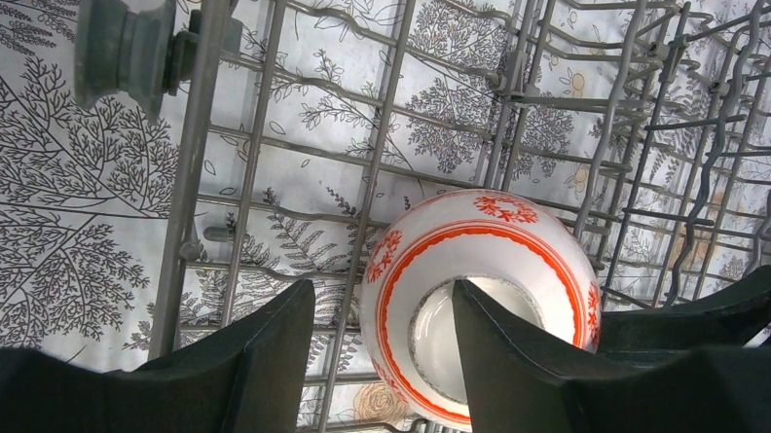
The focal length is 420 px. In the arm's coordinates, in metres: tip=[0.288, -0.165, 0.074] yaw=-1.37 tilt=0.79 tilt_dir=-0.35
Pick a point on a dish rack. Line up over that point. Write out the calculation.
Dish rack: at (645, 80)
Spot straight below the gripper: (323, 243)
Offset right in the picture ≈ 0.234 m
Offset up in the picture ≈ 0.090 m
Picture right, in the arm's axes = (cos(yaw), sin(yaw)) = (cos(-1.37), sin(-1.37)) = (0.199, -0.980)
Picture up, in the arm's axes = (-sin(yaw), cos(yaw)) = (0.980, 0.199)
Move = offset right · picture right + offset up · picture up = 0.234 · (0.199, -0.980) + 0.090 · (0.980, 0.199) = (0.135, -0.211) m
Target = tip + move = (0.288, -0.165) + (0.135, -0.211) = (0.423, -0.376) m
Length of the move = √(0.135² + (-0.211)²) = 0.250 m
Lined up before moving (within 0.02 m)? 0.250 ≥ 0.02, so no
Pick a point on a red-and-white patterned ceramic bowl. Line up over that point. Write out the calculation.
Red-and-white patterned ceramic bowl: at (476, 235)
Spot straight below the gripper: (323, 243)
Offset right in the picture ≈ 0.040 m
Offset up in the picture ≈ 0.013 m
Picture right, in the arm's axes = (cos(yaw), sin(yaw)) = (cos(-1.37), sin(-1.37)) = (0.199, -0.980)
Picture up, in the arm's axes = (-sin(yaw), cos(yaw)) = (0.980, 0.199)
Move = offset right · picture right + offset up · picture up = 0.040 · (0.199, -0.980) + 0.013 · (0.980, 0.199) = (0.021, -0.037) m
Target = tip + move = (0.288, -0.165) + (0.021, -0.037) = (0.309, -0.202) m
Length of the move = √(0.021² + (-0.037)²) = 0.043 m
Lined up before moving (within 0.02 m)? 0.043 ≥ 0.02, so no
